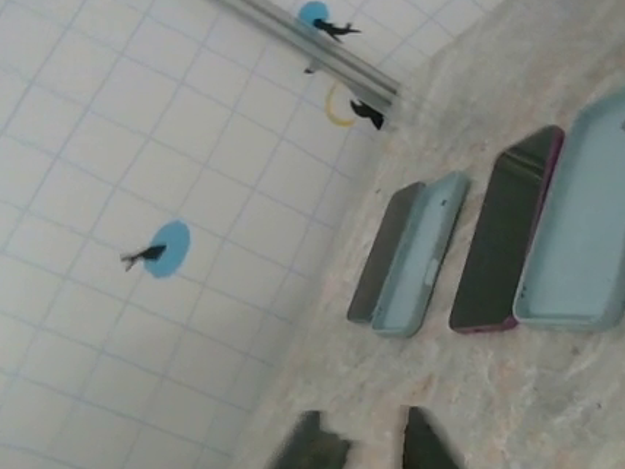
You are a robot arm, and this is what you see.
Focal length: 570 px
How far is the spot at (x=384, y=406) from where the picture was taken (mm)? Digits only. 433
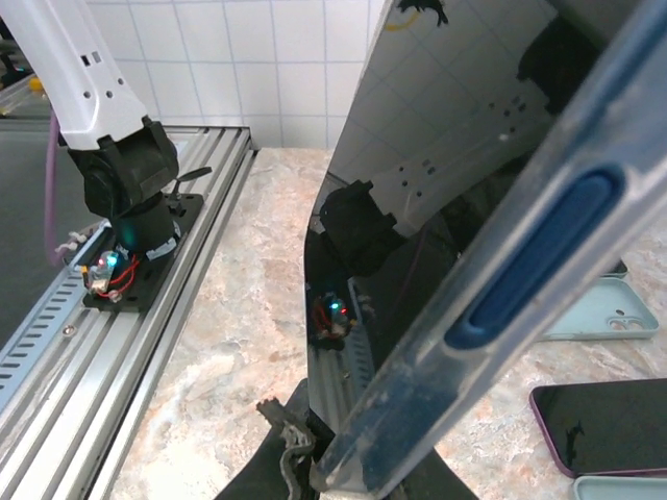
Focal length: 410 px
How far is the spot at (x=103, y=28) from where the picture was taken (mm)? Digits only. 616
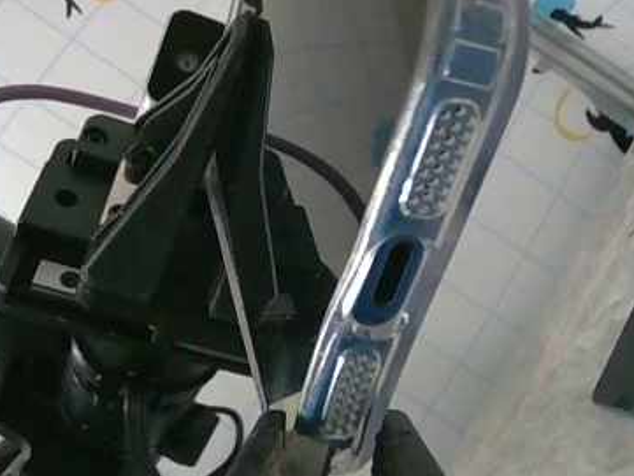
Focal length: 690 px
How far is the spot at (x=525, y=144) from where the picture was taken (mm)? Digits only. 848
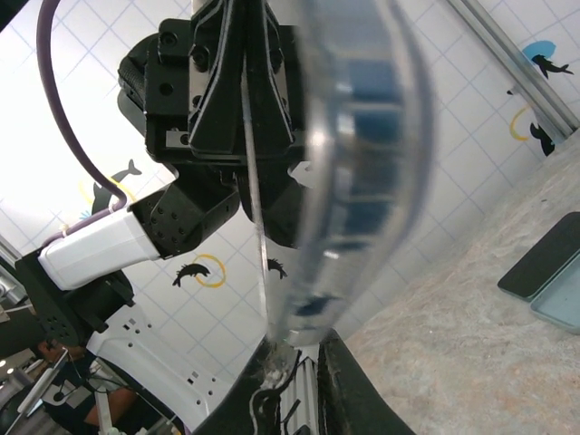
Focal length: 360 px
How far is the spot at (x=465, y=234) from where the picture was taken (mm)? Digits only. 686
